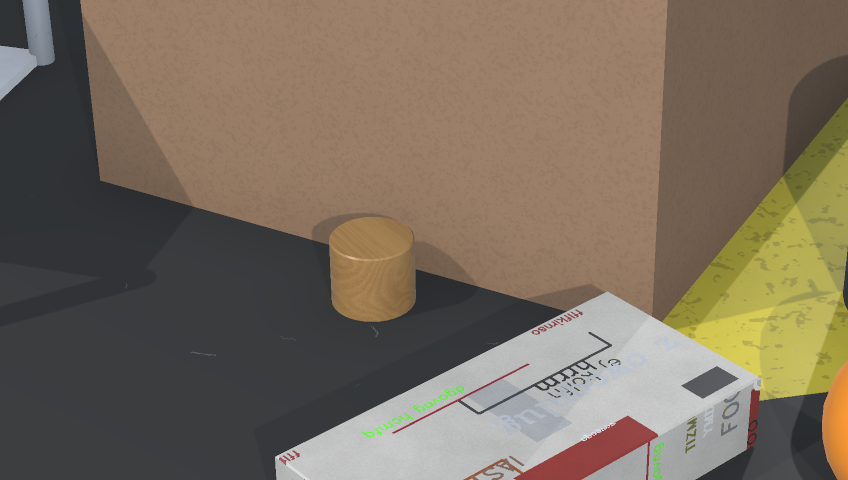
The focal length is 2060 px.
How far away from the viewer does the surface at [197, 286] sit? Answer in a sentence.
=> That's 0.944 metres.
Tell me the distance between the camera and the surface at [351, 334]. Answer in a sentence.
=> The camera is 0.908 metres from the surface at [351, 334].
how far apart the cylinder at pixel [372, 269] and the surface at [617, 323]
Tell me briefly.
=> Estimated: 0.116 metres.
